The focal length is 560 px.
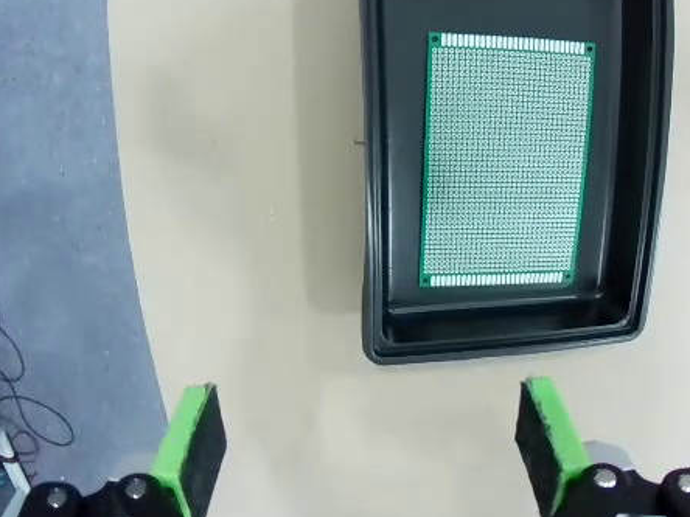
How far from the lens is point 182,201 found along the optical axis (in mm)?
253

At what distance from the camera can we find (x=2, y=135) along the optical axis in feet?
3.485

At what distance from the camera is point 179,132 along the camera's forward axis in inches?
9.47

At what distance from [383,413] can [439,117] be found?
0.161m

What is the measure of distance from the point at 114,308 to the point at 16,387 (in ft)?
1.410

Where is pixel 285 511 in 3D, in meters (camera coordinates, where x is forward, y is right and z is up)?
(0.327, -0.038, -0.159)

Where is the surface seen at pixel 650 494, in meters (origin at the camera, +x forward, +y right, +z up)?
(0.091, 0.058, -0.047)

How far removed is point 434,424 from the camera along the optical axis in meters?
0.304

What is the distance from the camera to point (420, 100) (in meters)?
0.236

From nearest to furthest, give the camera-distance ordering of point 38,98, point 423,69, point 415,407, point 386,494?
point 423,69, point 415,407, point 386,494, point 38,98

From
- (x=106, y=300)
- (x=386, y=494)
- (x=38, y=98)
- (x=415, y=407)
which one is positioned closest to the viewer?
(x=415, y=407)

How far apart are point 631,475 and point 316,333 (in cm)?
19.7

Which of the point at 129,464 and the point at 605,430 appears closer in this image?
the point at 605,430

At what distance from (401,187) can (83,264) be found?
3.666 feet

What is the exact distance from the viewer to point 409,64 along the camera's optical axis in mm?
230

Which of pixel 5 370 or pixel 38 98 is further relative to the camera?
pixel 5 370

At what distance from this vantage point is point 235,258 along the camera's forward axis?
0.264 m

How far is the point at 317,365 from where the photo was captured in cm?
28.7

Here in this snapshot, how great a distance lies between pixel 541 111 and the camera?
0.239 meters

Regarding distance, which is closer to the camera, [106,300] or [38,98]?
[38,98]

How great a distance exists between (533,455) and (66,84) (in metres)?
1.175

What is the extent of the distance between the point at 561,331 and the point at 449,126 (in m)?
0.111

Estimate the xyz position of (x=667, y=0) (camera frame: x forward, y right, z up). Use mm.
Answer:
(193, 137, 109)
